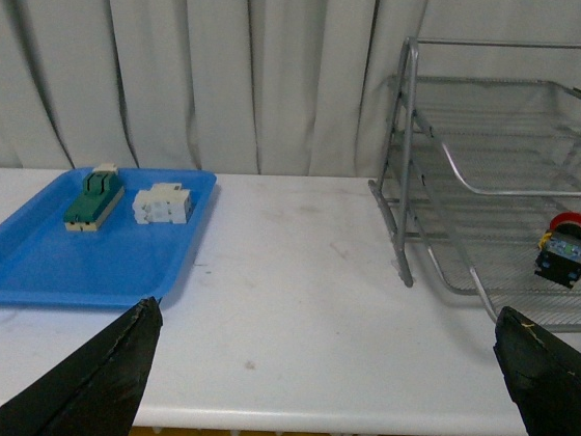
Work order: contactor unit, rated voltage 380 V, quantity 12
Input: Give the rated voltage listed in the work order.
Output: The rated voltage listed is 380 V.
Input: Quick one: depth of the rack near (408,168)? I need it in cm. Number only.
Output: 50.6
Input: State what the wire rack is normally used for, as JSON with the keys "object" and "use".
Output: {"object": "wire rack", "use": "holding and storing items on its shelves"}
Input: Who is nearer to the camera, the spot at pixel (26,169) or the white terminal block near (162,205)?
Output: white terminal block near (162,205)
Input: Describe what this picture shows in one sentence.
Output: A white table holds a blue tray with a green part and a white part on the left and a grey wire rack with a red and black object on the right, in front of a pale curtain, with two black gripper fingers at the bottom edges.
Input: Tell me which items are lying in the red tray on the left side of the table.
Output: The tray on the left is blue, not red, and it holds a green part and a white part.
